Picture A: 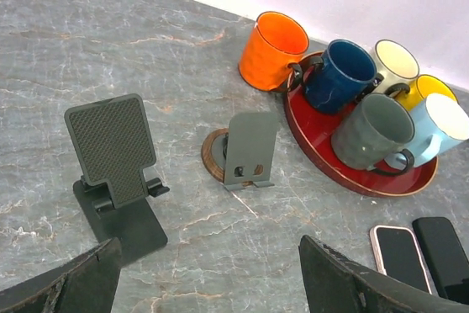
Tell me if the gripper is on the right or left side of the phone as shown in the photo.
Left.
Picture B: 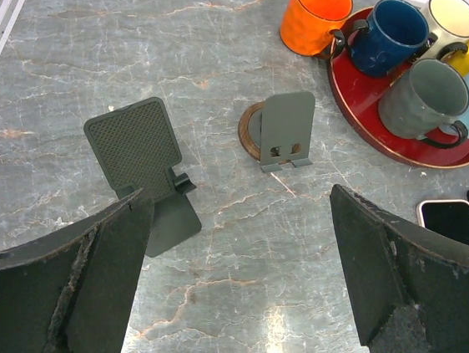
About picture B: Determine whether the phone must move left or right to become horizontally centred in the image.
Left.
